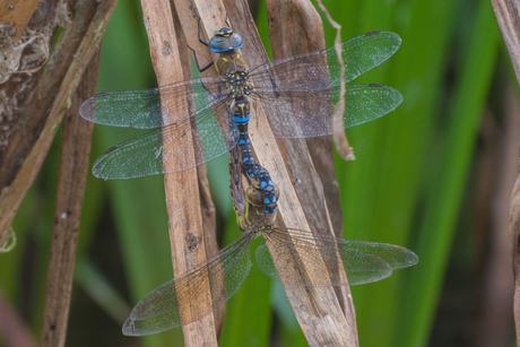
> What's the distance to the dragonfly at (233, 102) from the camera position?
19.0 cm.
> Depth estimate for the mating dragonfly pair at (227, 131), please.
18.6 cm.
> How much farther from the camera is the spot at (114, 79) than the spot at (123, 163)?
5.1 cm.
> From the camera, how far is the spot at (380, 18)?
20.2 cm.
